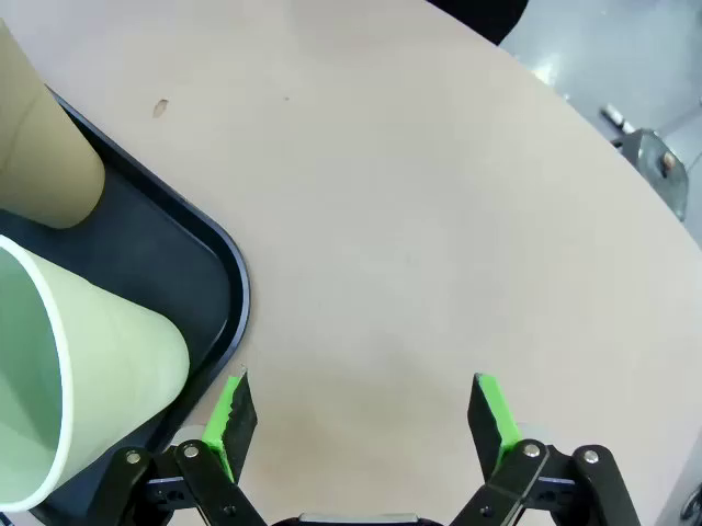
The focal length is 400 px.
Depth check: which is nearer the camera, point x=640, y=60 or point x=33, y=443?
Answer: point x=33, y=443
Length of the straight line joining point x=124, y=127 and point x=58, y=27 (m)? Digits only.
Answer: 0.182
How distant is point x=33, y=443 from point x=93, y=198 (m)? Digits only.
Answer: 0.179
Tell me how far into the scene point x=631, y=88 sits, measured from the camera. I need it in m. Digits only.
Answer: 1.341
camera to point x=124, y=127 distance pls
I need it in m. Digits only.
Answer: 0.254
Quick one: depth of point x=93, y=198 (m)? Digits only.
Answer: 0.235
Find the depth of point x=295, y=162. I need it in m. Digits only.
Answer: 0.266
